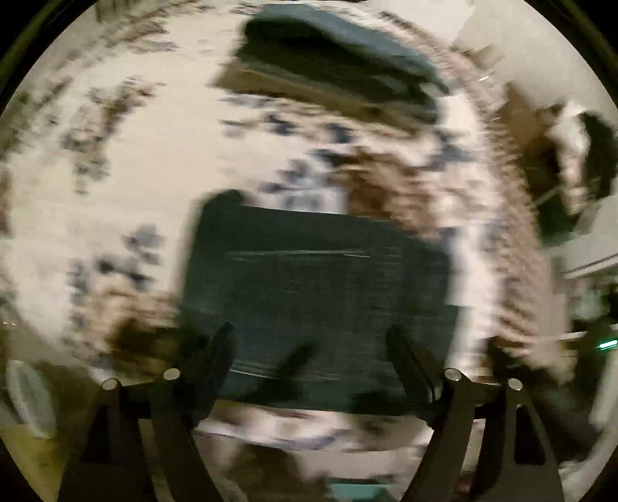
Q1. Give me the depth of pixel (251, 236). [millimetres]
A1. 242 millimetres

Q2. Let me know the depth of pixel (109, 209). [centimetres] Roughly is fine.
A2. 22 centimetres

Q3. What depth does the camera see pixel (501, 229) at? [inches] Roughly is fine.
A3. 13 inches

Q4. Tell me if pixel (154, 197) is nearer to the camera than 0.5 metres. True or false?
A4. true

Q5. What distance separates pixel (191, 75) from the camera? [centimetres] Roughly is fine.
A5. 28 centimetres

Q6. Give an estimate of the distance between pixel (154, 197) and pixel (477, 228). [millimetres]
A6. 476 millimetres

